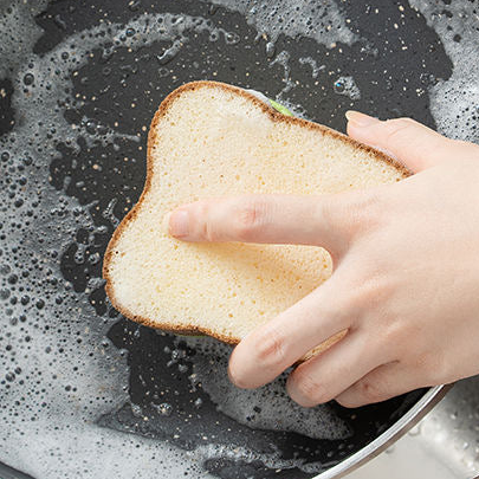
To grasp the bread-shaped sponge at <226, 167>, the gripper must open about 100 mm.
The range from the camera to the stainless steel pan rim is 695 mm.
